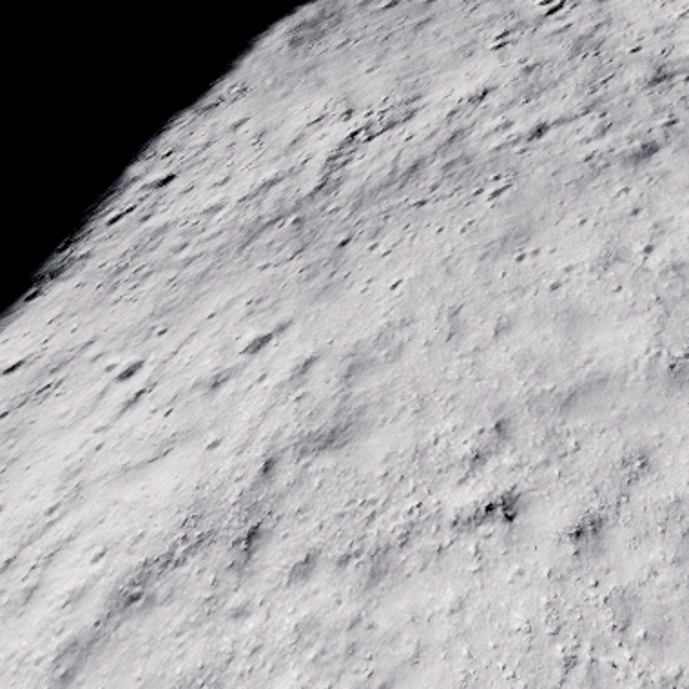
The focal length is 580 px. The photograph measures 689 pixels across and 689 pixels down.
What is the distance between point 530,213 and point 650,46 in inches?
344

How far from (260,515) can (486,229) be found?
8139mm

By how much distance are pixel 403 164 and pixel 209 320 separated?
7227mm

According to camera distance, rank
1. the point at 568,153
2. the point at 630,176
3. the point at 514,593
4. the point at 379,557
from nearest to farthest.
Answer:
the point at 514,593 < the point at 379,557 < the point at 630,176 < the point at 568,153

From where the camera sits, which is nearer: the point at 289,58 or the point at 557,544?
the point at 557,544

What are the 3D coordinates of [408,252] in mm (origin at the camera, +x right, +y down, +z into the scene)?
(1473, -2267, 14071)

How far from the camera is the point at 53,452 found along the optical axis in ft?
42.4

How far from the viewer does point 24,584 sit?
10.9 metres

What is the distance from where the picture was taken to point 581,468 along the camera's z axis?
9.74 metres

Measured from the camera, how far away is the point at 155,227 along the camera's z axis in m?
18.1

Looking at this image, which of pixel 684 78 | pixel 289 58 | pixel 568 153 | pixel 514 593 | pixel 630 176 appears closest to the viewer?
pixel 514 593

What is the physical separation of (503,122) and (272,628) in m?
14.3

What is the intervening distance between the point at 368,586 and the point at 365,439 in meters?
2.48

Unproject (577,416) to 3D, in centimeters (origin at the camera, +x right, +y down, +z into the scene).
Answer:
(366, 104, 1032)

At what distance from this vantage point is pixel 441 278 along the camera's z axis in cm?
1320

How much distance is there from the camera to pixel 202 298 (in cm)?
1515

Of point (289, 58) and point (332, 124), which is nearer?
point (332, 124)

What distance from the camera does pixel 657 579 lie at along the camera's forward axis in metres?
8.59

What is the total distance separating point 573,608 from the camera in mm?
8571

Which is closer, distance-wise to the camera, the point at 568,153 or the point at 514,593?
the point at 514,593

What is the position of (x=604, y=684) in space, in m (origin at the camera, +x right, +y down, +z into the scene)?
(2.92, 3.84, 7.99)

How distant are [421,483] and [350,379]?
8.63 ft

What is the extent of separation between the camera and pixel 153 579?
10305mm
